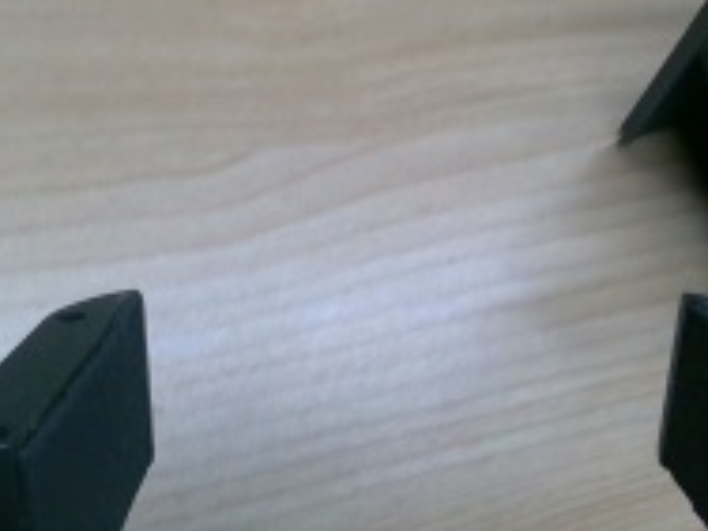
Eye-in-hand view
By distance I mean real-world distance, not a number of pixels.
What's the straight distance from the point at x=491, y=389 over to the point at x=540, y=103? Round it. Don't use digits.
eight centimetres
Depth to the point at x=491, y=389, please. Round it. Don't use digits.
seventeen centimetres
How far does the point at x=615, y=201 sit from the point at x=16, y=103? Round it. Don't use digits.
fourteen centimetres
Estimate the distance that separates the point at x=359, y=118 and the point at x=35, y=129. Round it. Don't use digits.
seven centimetres
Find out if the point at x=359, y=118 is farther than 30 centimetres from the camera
no
